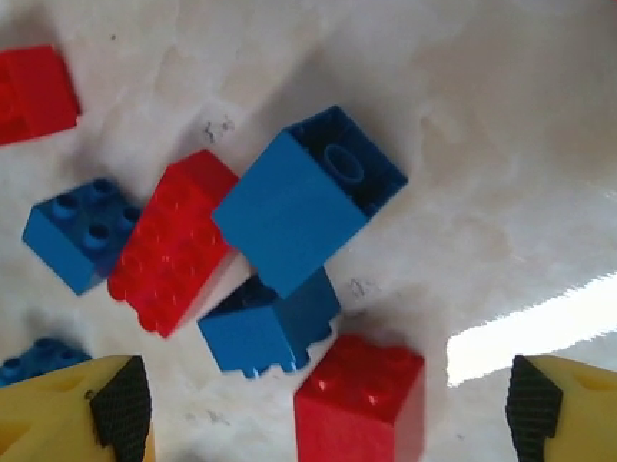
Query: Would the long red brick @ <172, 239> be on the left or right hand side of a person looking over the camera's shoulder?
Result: left
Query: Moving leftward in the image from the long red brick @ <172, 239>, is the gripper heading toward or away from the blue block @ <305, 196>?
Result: away from
